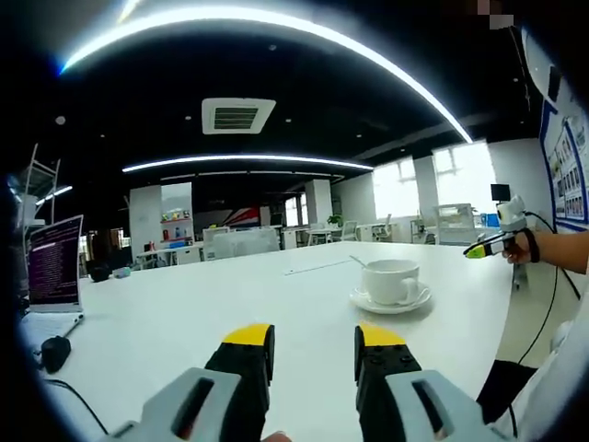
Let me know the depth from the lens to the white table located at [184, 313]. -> 32.0 cm.
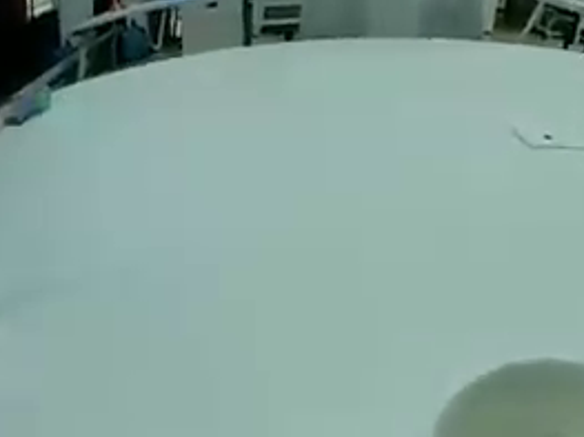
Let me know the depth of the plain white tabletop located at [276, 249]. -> 33.2 cm.
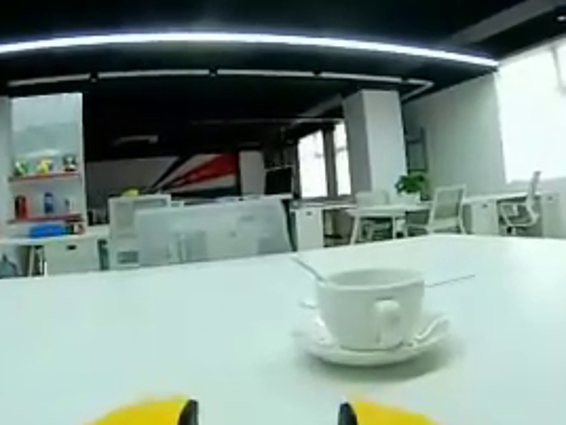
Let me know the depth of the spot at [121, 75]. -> 486.4 cm.
